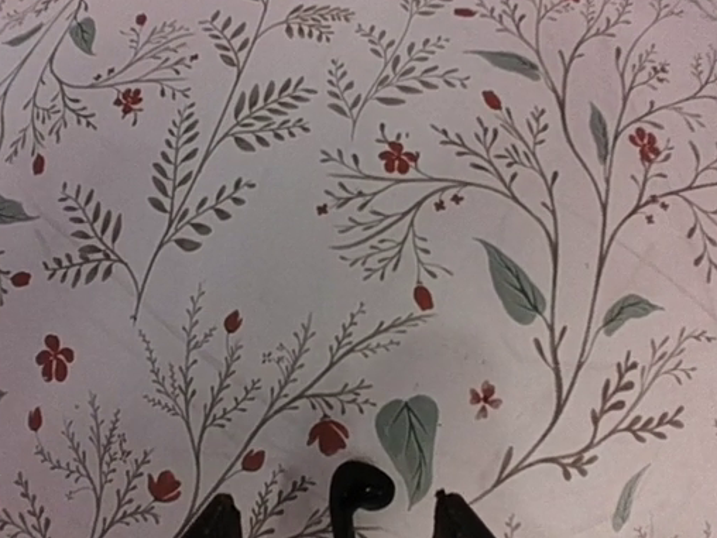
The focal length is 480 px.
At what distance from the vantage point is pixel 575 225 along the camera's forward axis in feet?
0.527

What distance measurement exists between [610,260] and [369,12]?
0.466 ft

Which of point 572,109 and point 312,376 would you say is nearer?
point 312,376

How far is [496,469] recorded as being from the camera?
0.448 ft

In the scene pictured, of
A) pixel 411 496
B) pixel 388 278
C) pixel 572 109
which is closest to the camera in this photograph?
pixel 411 496

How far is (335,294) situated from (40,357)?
11.0cm

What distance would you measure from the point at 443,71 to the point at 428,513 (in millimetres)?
161

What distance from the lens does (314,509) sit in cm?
13.3

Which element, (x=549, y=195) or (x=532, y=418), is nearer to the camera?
(x=532, y=418)

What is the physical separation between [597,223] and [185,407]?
0.510 ft

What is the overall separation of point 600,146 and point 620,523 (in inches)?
5.48

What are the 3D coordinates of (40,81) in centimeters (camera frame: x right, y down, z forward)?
(-15.0, -9.0, 18.2)

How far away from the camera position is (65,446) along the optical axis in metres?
0.136

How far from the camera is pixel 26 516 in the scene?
0.127 m

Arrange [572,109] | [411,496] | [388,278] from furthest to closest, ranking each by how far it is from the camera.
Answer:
[572,109] > [388,278] > [411,496]

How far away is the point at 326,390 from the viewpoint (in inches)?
5.67

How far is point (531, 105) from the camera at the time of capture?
0.577 ft

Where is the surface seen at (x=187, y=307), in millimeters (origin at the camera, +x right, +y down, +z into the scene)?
(-56, 13, 151)

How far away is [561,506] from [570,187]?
11.1 cm

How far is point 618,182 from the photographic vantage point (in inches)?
6.55

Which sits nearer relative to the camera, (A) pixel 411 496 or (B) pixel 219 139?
(A) pixel 411 496

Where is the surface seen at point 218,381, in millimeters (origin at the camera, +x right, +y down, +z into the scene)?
(-44, 36, 144)

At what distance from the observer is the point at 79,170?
167mm
